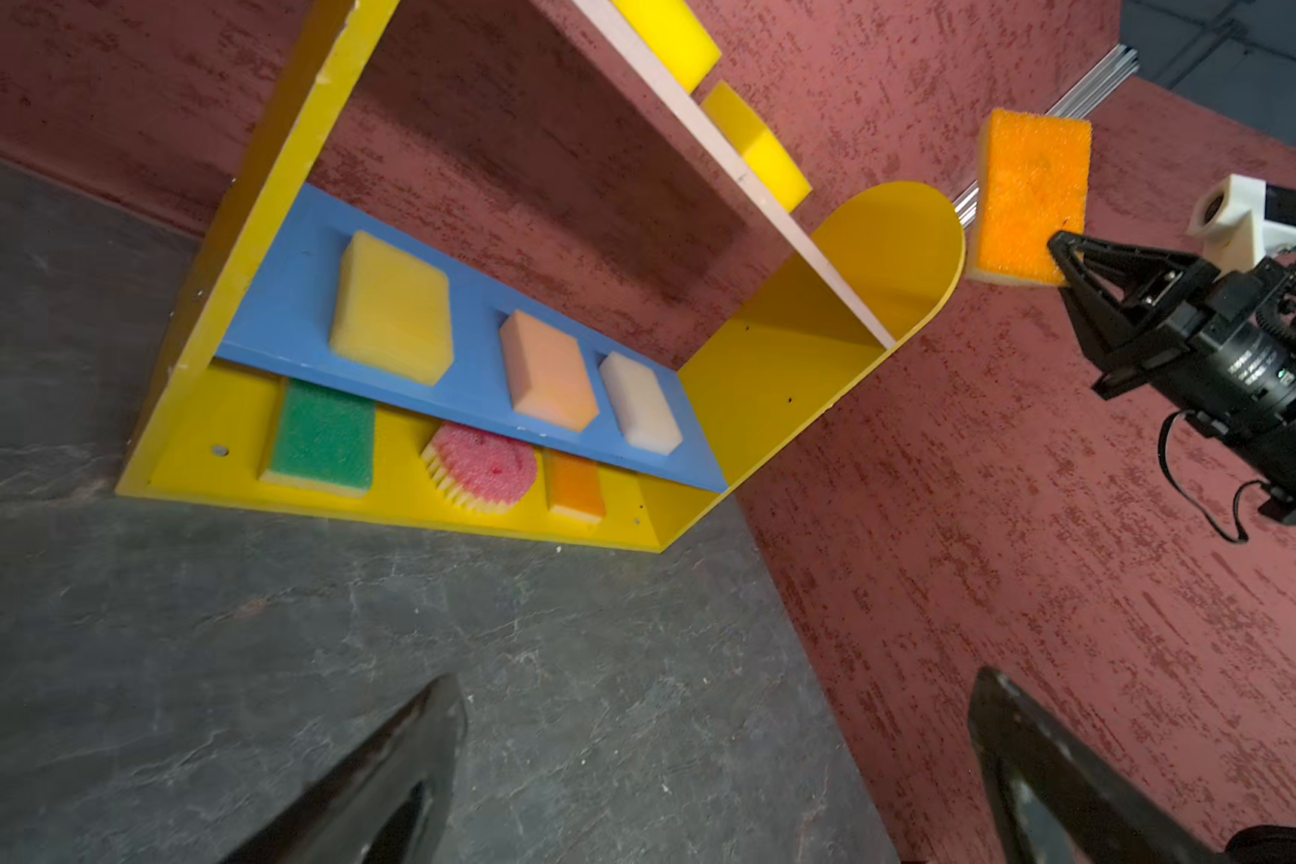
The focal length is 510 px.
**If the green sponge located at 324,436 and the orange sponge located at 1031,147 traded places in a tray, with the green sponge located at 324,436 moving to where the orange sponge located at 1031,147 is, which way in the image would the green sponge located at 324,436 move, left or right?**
right

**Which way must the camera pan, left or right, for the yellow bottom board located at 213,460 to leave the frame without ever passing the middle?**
right

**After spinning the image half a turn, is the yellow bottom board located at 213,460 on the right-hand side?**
yes

